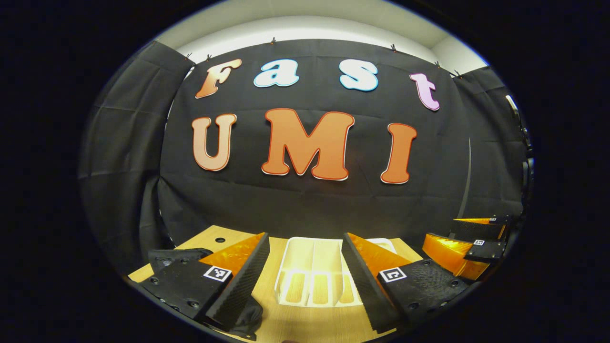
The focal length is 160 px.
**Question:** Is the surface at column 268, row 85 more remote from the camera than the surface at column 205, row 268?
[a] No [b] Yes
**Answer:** b

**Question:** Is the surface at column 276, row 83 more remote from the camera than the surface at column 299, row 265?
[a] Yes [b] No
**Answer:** a

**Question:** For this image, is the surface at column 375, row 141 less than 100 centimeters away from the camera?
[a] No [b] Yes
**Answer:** b

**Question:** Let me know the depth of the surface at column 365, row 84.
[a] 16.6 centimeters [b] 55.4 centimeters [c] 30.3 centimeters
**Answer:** b

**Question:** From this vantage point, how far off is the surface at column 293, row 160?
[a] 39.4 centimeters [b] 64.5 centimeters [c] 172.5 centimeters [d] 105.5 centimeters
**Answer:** b

